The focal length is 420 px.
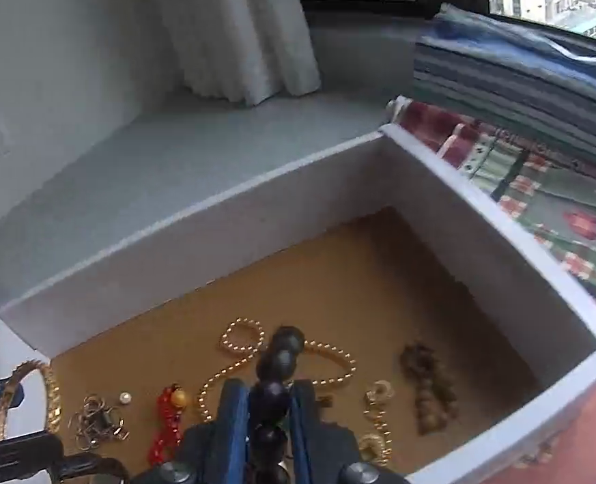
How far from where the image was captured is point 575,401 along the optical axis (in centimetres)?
20.2

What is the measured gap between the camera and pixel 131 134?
2.810 ft

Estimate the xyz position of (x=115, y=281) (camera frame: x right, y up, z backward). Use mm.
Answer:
(-187, -39, -400)

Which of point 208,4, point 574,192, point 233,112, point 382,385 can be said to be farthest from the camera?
point 233,112

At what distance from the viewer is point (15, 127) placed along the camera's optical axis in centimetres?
73.1

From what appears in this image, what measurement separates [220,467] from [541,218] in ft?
1.482

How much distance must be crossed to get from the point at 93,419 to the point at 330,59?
0.692 metres

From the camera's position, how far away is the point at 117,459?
1.048 ft

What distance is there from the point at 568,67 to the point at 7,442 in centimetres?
65.1

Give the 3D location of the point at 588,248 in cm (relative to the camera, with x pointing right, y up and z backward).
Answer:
(31.0, 0.1, -36.8)

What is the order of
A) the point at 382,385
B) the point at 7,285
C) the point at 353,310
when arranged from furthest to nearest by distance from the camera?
the point at 7,285, the point at 353,310, the point at 382,385

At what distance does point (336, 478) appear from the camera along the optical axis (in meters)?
0.080

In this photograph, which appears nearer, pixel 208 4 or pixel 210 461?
pixel 210 461

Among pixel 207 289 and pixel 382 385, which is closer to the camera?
pixel 382 385

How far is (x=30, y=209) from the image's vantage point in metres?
0.752

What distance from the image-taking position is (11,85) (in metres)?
0.688

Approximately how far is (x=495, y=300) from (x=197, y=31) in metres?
0.722

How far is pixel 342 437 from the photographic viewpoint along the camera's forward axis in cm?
9.5

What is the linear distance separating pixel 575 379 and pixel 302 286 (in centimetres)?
27.7

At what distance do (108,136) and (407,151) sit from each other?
2.464ft

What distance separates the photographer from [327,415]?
1.046 feet

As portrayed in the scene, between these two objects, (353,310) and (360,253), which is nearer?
(353,310)

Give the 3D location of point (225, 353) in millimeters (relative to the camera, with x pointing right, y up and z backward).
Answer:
(-68, -105, -383)
